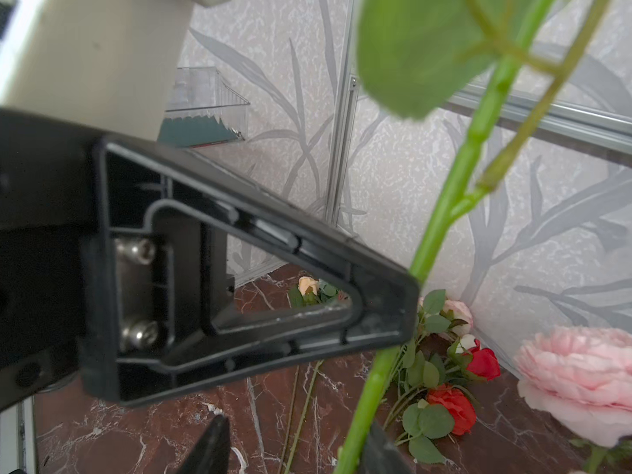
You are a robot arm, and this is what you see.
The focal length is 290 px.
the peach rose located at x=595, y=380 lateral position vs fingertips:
Right 177 mm.
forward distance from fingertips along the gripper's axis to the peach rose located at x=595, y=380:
57 mm.
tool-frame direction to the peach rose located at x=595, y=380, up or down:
Down.
